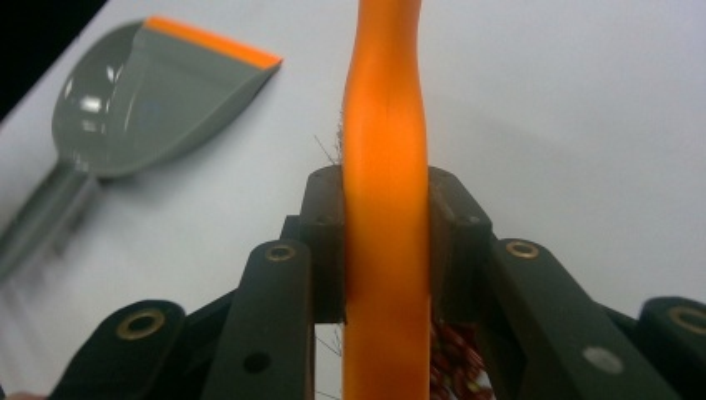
Based on this photo, what's the distance between the spot at pixel (575, 102) and the spot at pixel (515, 344)? (Unit: centimeters)
=> 18.0 cm
Of the two, the spot at pixel (507, 20) and the spot at pixel (700, 137), which is closest to the camera?
=> The spot at pixel (700, 137)
camera to the spot at pixel (372, 317) distance pls
(Unit: centimeters)
=> 8.2 cm
What's the spatial distance between the spot at pixel (313, 119) and the spot at pixel (507, 20)? (Unit: centimeters)
=> 13.9 cm
